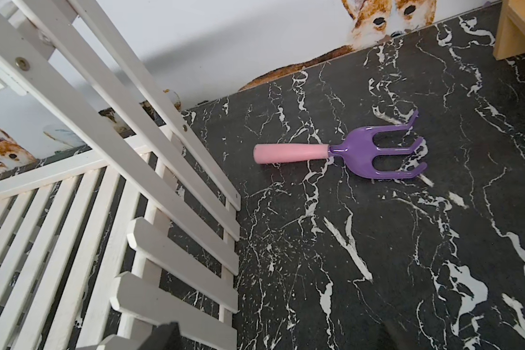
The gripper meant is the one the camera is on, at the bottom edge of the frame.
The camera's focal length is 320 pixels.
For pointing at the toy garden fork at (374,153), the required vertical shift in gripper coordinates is down.
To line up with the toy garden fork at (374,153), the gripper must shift right.
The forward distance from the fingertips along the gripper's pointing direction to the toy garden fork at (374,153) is 0.280 metres.
